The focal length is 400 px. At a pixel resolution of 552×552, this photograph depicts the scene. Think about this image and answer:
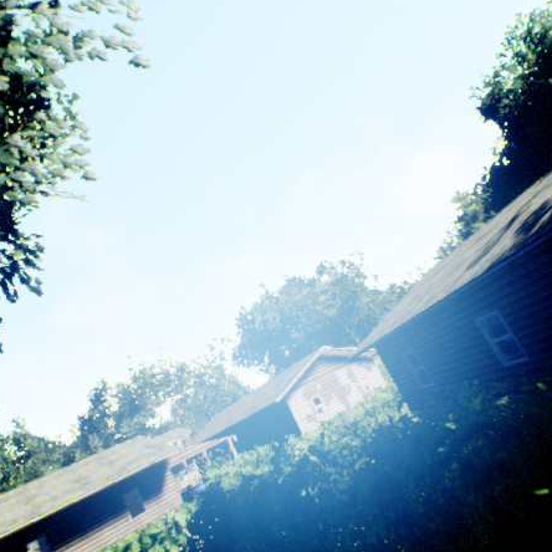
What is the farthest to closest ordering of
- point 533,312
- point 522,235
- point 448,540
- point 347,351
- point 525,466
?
point 347,351 > point 533,312 > point 522,235 > point 448,540 > point 525,466

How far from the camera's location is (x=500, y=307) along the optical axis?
11115 mm

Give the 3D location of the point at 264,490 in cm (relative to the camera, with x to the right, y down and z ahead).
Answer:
(-26, 478, 837)

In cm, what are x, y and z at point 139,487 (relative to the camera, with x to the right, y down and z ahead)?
(-811, 1268, 2228)

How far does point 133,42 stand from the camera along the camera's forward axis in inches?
405

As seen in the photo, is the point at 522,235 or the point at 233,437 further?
the point at 233,437

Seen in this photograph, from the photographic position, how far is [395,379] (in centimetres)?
1802

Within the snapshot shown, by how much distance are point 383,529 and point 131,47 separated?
11.2 m

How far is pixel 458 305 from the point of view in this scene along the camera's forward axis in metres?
12.6

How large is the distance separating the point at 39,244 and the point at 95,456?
20.8 meters

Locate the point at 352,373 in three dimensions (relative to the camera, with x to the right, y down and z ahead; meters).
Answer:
(6.23, 8.15, 32.09)

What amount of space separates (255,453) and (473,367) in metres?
7.80

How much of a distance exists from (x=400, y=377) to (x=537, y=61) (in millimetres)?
50713

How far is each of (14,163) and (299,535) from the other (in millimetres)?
10852

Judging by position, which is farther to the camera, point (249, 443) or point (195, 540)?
point (249, 443)

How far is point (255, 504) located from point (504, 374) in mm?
8161

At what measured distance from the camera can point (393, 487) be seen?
4076 mm

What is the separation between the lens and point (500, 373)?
11.9m

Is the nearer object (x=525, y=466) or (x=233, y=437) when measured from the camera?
(x=525, y=466)

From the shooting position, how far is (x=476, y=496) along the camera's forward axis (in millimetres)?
2609

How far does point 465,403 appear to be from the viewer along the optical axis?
4861mm

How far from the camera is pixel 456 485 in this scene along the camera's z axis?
311cm

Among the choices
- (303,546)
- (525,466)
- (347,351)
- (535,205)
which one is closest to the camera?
(525,466)
